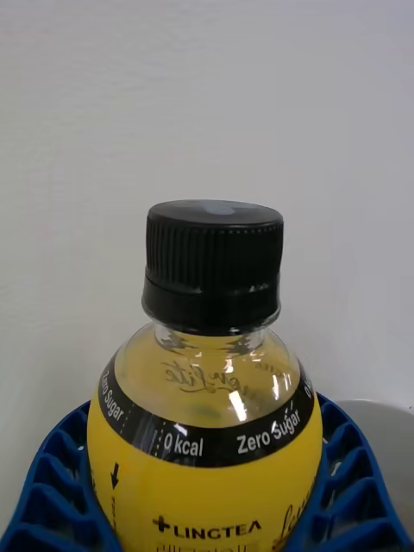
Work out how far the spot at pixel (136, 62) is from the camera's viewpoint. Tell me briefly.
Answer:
18.8 cm from the camera.
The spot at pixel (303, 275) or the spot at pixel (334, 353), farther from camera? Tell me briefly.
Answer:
The spot at pixel (334, 353) is the more distant one.
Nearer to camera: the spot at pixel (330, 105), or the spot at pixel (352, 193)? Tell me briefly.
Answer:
The spot at pixel (330, 105) is nearer the lens.
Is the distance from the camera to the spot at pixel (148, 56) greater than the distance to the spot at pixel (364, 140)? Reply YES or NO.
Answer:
NO
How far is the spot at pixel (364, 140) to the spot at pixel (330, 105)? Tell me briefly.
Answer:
Estimated: 4.9 cm.
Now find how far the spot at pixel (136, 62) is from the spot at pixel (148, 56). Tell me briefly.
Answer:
Straight line: 0.8 cm.
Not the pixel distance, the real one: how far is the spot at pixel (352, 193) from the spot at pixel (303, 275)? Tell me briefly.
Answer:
The distance is about 8.0 cm.
